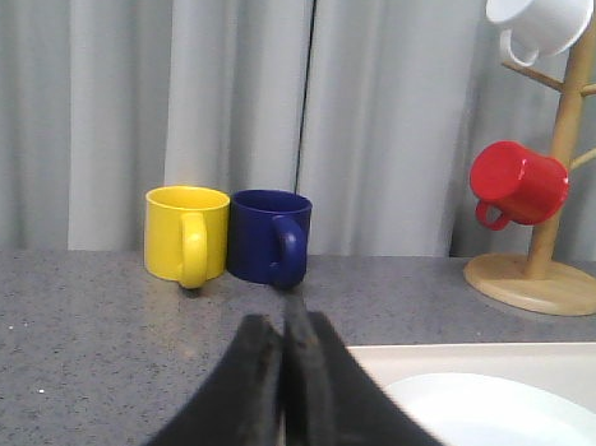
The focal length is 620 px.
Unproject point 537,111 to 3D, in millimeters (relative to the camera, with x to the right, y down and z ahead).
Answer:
(284, -132, 751)

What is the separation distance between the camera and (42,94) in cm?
67.6

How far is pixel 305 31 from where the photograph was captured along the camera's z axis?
2.199ft

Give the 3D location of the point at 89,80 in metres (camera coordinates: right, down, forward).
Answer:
(-0.217, -0.149, 0.648)

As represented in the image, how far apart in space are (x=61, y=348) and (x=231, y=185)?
0.296 metres

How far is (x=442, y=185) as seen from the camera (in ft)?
2.460

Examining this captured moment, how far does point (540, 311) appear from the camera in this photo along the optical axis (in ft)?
2.147

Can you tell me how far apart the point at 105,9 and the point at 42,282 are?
0.283 meters

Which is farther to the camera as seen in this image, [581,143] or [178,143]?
[581,143]

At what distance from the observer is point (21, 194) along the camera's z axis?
2.296 feet

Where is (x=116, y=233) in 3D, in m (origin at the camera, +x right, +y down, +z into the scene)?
(-0.208, 0.012, 0.712)

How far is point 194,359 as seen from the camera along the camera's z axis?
0.502 metres

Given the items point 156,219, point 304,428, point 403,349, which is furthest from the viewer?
point 156,219

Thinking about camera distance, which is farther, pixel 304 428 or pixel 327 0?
pixel 327 0

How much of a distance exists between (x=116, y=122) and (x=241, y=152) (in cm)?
14.2

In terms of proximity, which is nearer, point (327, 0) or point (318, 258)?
point (327, 0)

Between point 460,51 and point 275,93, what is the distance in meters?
0.211

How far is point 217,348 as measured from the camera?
520 mm

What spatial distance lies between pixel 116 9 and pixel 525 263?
1.713 feet

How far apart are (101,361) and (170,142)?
0.929ft

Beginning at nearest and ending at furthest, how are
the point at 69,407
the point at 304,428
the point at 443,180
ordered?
the point at 304,428
the point at 69,407
the point at 443,180

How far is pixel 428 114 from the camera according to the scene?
72.0 centimetres

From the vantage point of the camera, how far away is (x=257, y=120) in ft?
2.282
